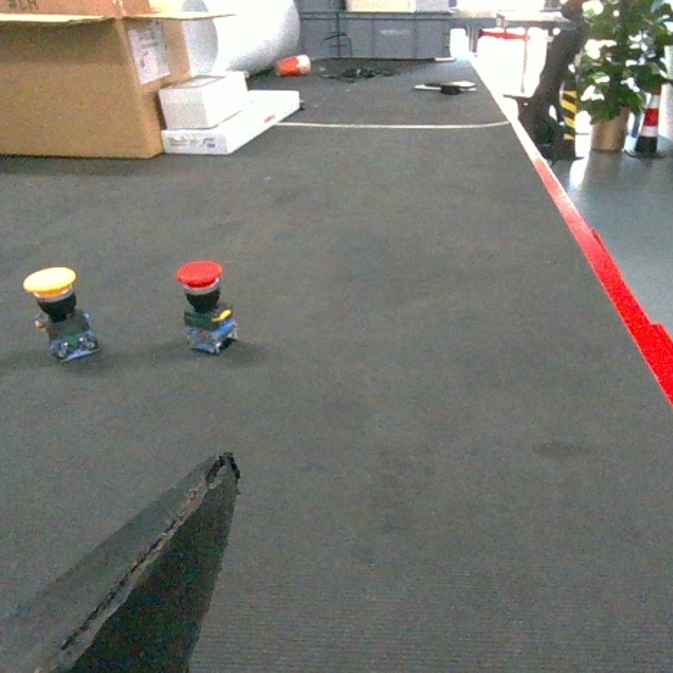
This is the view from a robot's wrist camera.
Query: The dark conveyor belt within 14 cm of the fingers' ends?
(a) Yes (b) No
Result: b
